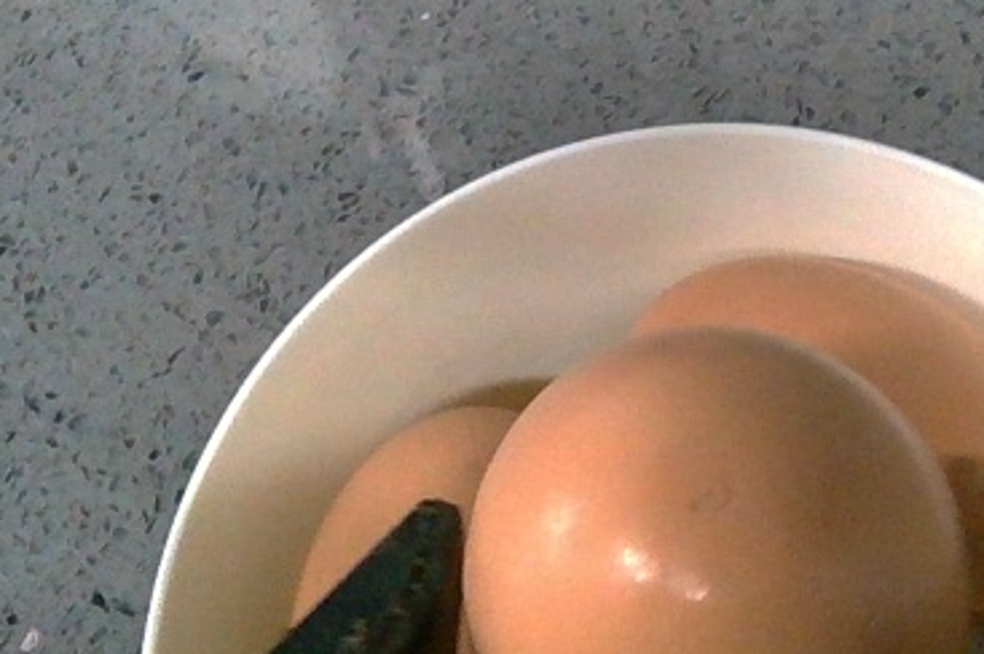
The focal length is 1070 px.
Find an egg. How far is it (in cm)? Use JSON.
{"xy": [717, 553], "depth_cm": 7.1}
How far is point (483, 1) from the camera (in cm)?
20.7
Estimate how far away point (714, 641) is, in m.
0.070
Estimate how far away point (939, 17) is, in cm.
19.4
